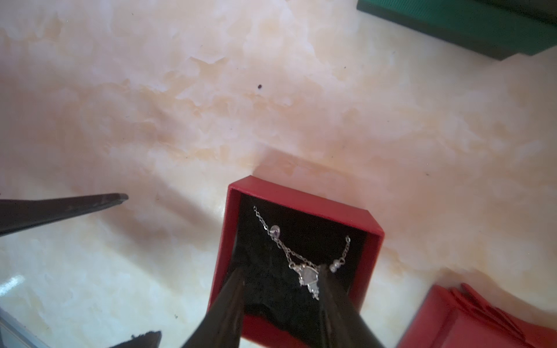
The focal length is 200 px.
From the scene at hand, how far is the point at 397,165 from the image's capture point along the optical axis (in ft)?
0.39

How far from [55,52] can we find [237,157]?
174 millimetres

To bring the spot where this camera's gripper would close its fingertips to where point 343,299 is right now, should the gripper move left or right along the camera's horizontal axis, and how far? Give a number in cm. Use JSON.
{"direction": "right", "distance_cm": 2.4}

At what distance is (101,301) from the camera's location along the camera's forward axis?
17.3cm

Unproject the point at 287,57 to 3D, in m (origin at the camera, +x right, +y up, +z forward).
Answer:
(0.005, 0.066, 0.124)

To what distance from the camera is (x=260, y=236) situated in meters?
0.13

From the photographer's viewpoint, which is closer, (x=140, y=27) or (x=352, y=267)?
(x=352, y=267)

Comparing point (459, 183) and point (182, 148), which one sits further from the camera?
point (182, 148)

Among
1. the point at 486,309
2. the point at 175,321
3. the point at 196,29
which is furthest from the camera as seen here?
the point at 175,321

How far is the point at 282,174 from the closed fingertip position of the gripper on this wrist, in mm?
59

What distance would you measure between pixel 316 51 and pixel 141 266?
203mm

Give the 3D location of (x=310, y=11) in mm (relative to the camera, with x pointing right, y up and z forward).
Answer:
(19, 90, 119)

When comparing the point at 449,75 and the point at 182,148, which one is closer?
the point at 449,75

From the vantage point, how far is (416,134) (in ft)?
0.38

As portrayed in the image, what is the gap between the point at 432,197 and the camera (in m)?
0.12

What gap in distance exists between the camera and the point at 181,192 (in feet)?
0.48

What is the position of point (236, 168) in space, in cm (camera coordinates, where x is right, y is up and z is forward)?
(-3.0, 0.0, 13.8)

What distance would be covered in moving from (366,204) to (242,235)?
8.3 centimetres

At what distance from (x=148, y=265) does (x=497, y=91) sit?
25.9 centimetres

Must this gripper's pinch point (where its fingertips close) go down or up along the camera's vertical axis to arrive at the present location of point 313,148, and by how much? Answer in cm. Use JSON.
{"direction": "up", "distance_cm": 6.2}

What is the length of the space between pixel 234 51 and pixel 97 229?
0.584 ft

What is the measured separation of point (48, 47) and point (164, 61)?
0.361ft

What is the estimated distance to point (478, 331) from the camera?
9.9cm

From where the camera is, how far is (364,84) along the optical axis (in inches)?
4.64

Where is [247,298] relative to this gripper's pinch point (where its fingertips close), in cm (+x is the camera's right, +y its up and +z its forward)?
(-2.2, -3.2, 3.7)

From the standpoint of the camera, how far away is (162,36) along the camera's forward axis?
0.456ft

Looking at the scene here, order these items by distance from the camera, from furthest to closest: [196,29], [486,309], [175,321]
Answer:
[175,321]
[196,29]
[486,309]
